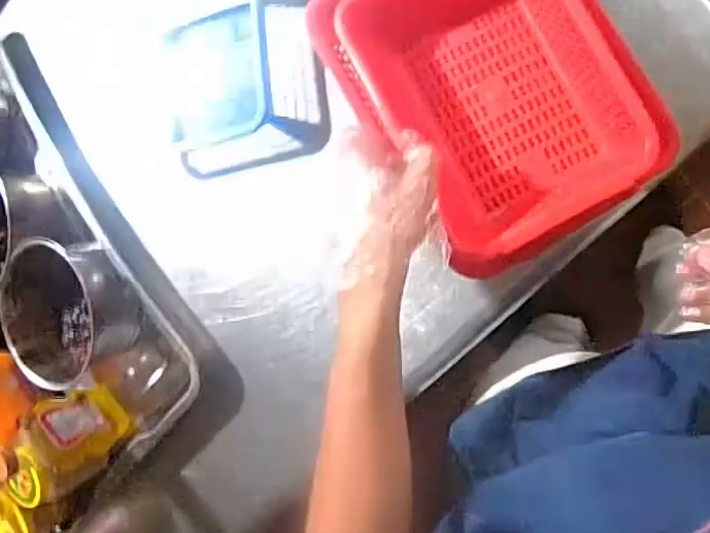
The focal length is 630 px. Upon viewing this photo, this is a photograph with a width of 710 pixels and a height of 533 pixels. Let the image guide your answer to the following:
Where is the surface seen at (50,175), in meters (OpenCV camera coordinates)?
(-0.407, -0.110, 0.747)

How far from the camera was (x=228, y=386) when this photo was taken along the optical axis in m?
0.718

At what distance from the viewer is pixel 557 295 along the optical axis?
1.263 meters

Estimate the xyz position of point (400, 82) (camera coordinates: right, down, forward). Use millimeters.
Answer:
(37, -174, 588)

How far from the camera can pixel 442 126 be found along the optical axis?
0.582m

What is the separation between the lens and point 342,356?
1.496ft

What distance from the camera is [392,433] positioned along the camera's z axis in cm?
45.5

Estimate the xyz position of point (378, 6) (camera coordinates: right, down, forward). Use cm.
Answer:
(0.9, -23.5, 54.8)

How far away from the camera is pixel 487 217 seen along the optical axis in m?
0.567

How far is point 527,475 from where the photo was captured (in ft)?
1.205

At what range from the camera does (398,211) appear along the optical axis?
0.456 metres

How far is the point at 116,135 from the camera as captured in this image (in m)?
0.730
